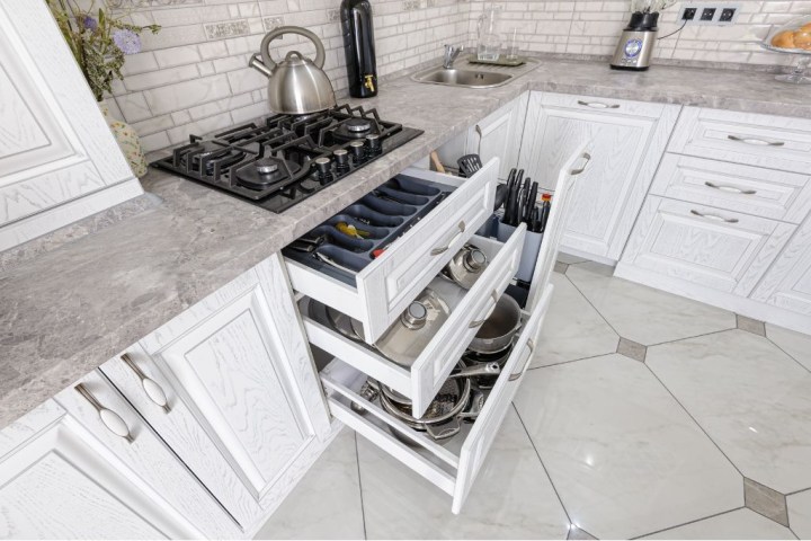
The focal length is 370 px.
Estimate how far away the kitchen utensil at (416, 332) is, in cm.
98.1
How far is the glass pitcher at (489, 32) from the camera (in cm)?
214.6
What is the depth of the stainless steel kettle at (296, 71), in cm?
106.7
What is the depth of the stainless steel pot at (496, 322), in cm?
135.0
